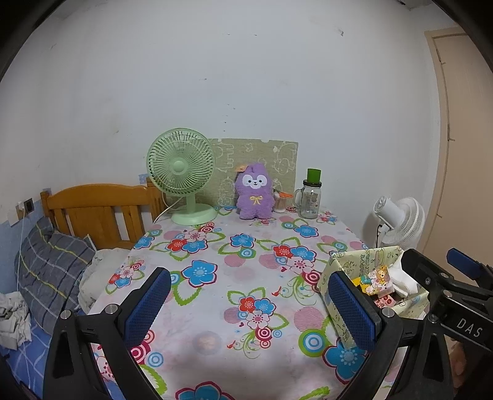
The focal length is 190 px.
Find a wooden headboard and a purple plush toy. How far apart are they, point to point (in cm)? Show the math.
Wooden headboard: pixel (89, 206), depth ~ 71.4 cm
Purple plush toy: pixel (254, 184), depth ~ 68.3 cm
Gap in the image plane ~ 83.0 cm
Depth gap = 71.4 - 68.3 = 3.1 cm
Straight-line distance = sqrt(gap in the image plane**2 + depth gap**2) = sqrt(83.0**2 + 3.1**2) = 83.1 cm
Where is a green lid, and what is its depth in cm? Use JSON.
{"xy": [314, 174], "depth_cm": 64.8}
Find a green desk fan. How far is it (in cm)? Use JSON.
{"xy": [180, 157], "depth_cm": 50.2}
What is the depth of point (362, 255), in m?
0.318
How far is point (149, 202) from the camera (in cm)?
73.6
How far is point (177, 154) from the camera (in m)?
0.498
